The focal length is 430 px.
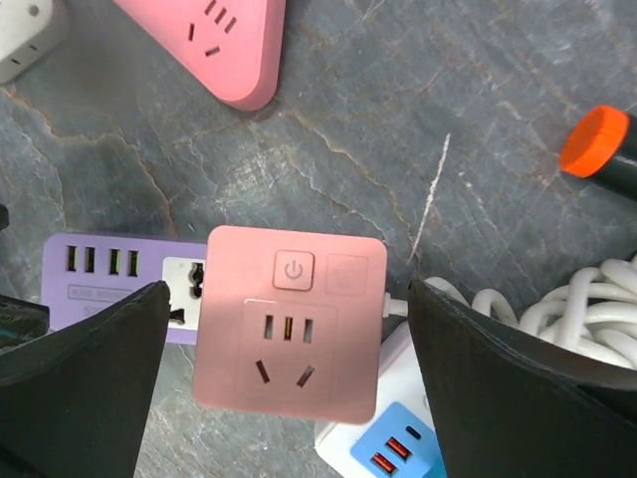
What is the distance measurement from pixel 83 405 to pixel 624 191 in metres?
0.229

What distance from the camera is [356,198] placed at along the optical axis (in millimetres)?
226

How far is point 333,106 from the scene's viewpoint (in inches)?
8.86

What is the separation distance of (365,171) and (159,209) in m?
0.112

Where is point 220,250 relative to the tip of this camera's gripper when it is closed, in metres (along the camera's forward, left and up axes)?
(-0.010, 0.022, 0.014)

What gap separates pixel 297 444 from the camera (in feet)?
0.760

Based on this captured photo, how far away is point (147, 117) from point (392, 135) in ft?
0.430

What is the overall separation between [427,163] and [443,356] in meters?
0.130

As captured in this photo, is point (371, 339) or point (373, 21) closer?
point (371, 339)

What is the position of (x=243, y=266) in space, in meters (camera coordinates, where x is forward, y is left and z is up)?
(0.138, 0.025, -0.009)

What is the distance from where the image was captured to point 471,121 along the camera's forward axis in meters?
0.224

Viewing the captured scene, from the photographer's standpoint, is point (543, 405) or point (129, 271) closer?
point (543, 405)

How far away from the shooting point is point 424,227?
22.6cm

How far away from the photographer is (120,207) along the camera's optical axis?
9.02 inches

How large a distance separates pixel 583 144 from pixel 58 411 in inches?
8.77

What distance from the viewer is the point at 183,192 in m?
0.228

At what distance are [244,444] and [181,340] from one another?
0.249 ft

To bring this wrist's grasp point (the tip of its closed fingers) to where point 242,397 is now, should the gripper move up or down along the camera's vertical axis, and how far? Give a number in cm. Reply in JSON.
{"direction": "down", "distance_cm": 3.3}

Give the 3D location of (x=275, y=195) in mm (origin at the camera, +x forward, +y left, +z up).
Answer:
(227, 23, 23)

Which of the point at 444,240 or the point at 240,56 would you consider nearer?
the point at 240,56

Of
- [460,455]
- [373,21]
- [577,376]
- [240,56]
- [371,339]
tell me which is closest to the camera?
[577,376]

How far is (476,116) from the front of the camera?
22.4cm

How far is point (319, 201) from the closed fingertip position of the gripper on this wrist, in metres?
0.087

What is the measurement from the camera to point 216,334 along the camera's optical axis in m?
0.136

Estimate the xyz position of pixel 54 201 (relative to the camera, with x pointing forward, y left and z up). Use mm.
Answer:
(230, 147, 21)

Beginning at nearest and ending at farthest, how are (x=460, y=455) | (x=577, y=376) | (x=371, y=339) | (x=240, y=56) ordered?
(x=577, y=376), (x=460, y=455), (x=371, y=339), (x=240, y=56)

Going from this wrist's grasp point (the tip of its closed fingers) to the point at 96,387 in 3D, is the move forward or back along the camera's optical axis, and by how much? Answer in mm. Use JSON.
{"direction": "back", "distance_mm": 59}
